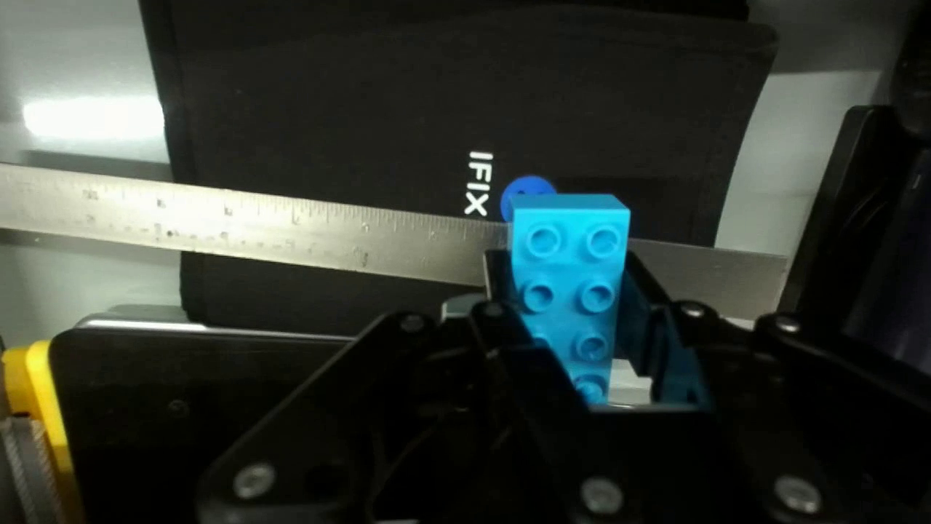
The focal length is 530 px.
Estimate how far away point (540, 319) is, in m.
0.157
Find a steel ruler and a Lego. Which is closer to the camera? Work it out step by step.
Steel ruler: at (291, 229), depth ≈ 19.5 cm
Lego: at (569, 270), depth ≈ 15.4 cm
Compare the depths: 15.4 < 19.5
Closer: Lego
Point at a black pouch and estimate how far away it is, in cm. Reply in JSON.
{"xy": [364, 109], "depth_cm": 20.0}
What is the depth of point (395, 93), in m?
0.198
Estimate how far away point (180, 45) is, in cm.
19.5
